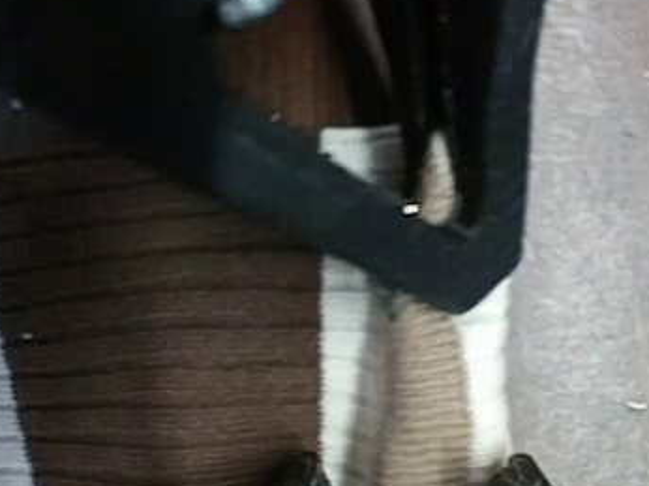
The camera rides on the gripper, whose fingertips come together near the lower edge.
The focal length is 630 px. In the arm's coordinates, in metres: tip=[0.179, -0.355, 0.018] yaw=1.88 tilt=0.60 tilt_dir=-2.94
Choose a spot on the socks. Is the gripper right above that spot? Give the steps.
Socks: at (421, 438)
Where the gripper would land: (413, 476)
Error right in the image ≈ 0.001 m
Error up in the image ≈ 0.007 m
Image right, in the arm's axes = (cos(yaw), sin(yaw)) = (cos(1.88), sin(1.88)) = (-0.304, 0.953)
Image up, in the arm's axes = (-sin(yaw), cos(yaw)) = (-0.953, -0.304)
Move = error right * image right + error up * image up = 0.001 * (-0.304, 0.953) + 0.007 * (-0.953, -0.304) = (-0.007, -0.001) m
Target = tip + move = (0.179, -0.355) + (-0.007, -0.001) = (0.172, -0.356) m
Length of the move = sqrt((-0.007)^2 + (-0.001)^2) = 0.007 m
Lined up (within 0.02 m)? 0.007 < 0.02, so yes
